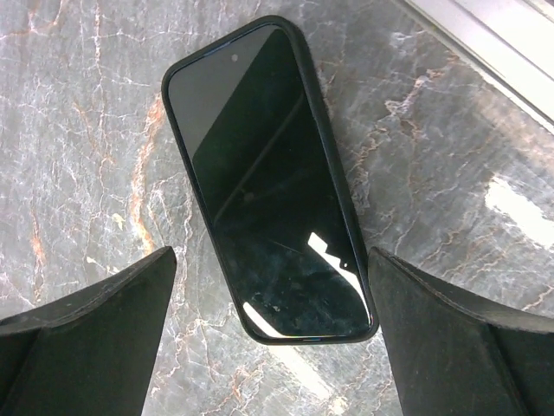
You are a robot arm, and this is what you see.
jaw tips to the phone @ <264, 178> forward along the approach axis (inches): 1.3
